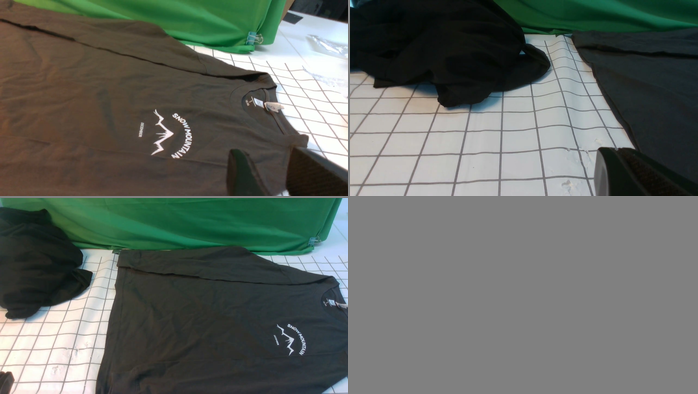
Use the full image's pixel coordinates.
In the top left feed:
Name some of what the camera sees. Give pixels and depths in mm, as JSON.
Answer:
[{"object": "shirt", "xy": [108, 95], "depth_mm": 403}]

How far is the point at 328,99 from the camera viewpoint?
535 millimetres

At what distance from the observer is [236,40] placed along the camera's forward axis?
2.212 feet

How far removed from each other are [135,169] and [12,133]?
15.8 centimetres

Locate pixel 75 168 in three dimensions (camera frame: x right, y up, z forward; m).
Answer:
(-0.117, -0.074, 0.280)

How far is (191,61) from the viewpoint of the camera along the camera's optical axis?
566 millimetres

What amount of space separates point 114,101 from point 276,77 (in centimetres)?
38.7

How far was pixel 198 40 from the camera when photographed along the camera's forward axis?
2.201 feet

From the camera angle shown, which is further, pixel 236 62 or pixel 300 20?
pixel 300 20

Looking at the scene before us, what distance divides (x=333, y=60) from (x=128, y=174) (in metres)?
0.74

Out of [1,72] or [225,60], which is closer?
[1,72]

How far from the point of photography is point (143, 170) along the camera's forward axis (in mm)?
295

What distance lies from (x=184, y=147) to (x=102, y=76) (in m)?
0.21

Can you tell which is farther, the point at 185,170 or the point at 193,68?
the point at 193,68

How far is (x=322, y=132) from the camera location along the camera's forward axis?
1.401ft

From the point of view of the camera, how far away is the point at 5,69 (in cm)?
40.7

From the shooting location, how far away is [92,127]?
0.34 m

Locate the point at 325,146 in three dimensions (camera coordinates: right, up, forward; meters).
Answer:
(0.236, -0.070, 0.399)
